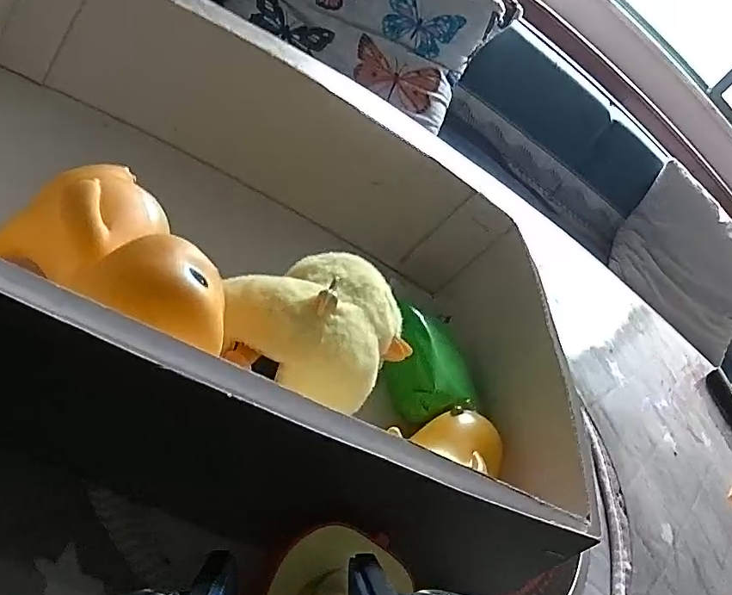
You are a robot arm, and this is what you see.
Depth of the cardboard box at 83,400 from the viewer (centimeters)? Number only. 13.6
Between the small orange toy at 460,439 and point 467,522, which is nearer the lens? point 467,522
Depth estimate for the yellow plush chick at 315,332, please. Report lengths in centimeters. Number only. 18.8
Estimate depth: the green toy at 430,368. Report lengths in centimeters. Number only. 25.6
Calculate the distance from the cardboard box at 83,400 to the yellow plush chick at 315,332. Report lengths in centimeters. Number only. 7.3
